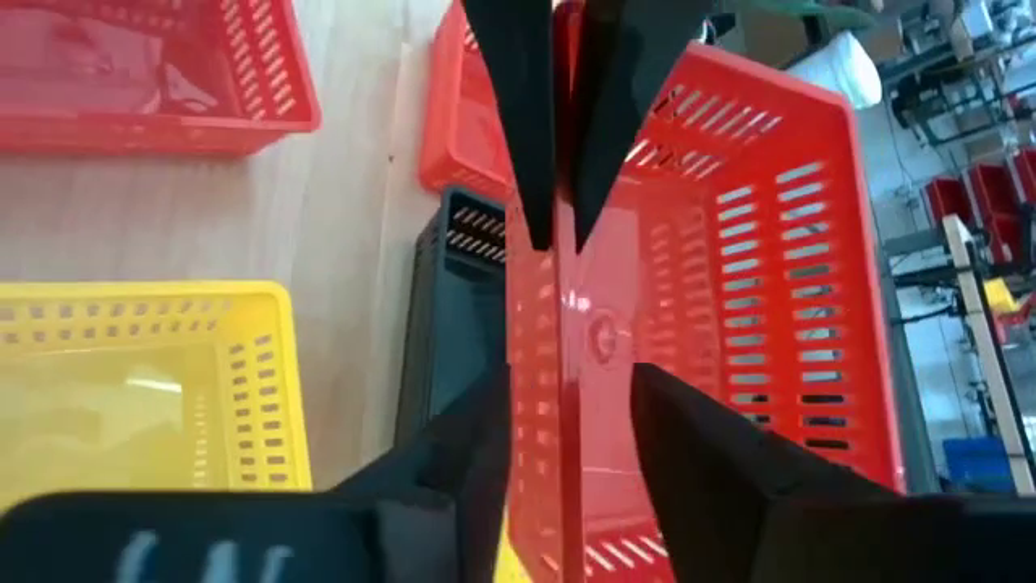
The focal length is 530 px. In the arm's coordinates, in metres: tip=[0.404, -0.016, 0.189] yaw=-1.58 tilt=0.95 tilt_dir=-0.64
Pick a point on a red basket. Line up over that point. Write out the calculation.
Red basket: pixel (138, 75)
Where the gripper would land: (548, 388)
Error right in the picture ~ -0.093 m
Error up in the picture ~ 0.156 m
Picture right, in the arm's axes = (cos(yaw), sin(yaw)) = (cos(-1.58), sin(-1.58)) = (-0.009, -1.000)
Picture up, in the arm's axes = (-sin(yaw), cos(yaw)) = (1.000, -0.009)
Move = error right * picture right + error up * picture up = -0.093 * (-0.009, -1.000) + 0.156 * (1.000, -0.009) = (0.157, 0.092) m
Target = tip + move = (0.404, -0.016) + (0.157, 0.092) = (0.561, 0.076) m
Distance to move = sqrt(0.157**2 + 0.092**2) = 0.182 m
Lined up before the move (within 0.02 m)? 0.182 >= 0.02, so no
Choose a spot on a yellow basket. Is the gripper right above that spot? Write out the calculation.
Yellow basket: pixel (152, 395)
Where the gripper would land: (548, 388)
Error right in the picture ~ -0.057 m
Error up in the picture ~ 0.014 m
Picture right, in the arm's axes = (cos(yaw), sin(yaw)) = (cos(-1.58), sin(-1.58)) = (-0.009, -1.000)
Picture up, in the arm's axes = (-sin(yaw), cos(yaw)) = (1.000, -0.009)
Move = error right * picture right + error up * picture up = -0.057 * (-0.009, -1.000) + 0.014 * (1.000, -0.009) = (0.015, 0.057) m
Target = tip + move = (0.404, -0.016) + (0.015, 0.057) = (0.419, 0.041) m
Distance to move = sqrt(0.015**2 + 0.057**2) = 0.059 m
Lined up (within 0.02 m)? 0.059 >= 0.02, so no
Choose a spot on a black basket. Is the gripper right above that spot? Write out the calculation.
Black basket: pixel (455, 323)
Where the gripper would land: (548, 388)
Error right in the picture ~ 0.089 m (measured in the arm's xy plane; from this camera angle, the point appears left of the landing spot)
Error up in the picture ~ 0.076 m
Picture right, in the arm's axes = (cos(yaw), sin(yaw)) = (cos(-1.58), sin(-1.58)) = (-0.009, -1.000)
Picture up, in the arm's axes = (-sin(yaw), cos(yaw)) = (1.000, -0.009)
Move = error right * picture right + error up * picture up = 0.089 * (-0.009, -1.000) + 0.076 * (1.000, -0.009) = (0.075, -0.090) m
Target = tip + move = (0.404, -0.016) + (0.075, -0.090) = (0.479, -0.106) m
Distance to move = sqrt(0.075**2 + (-0.090)**2) = 0.117 m
Lined up (within 0.02 m)? 0.117 >= 0.02, so no
